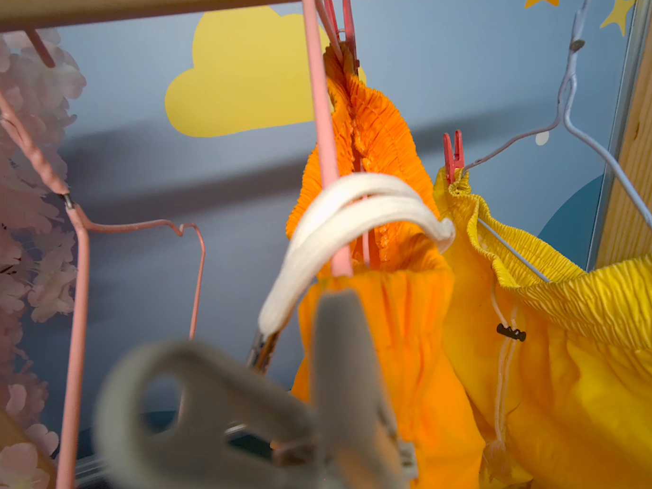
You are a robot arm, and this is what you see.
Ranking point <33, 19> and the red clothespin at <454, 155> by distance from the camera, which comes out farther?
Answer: the red clothespin at <454, 155>
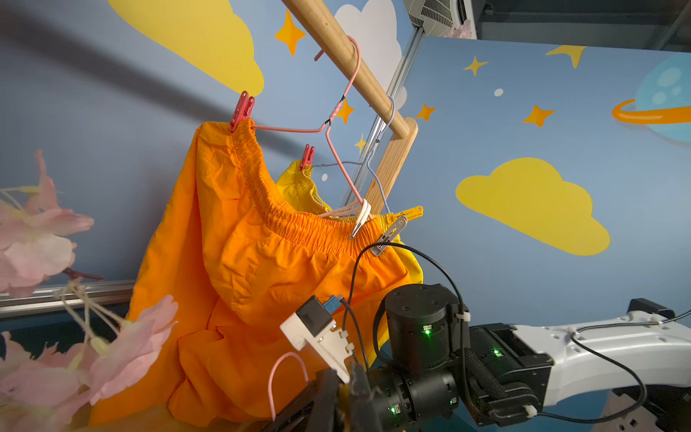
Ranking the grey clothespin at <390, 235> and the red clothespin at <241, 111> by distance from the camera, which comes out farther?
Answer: the red clothespin
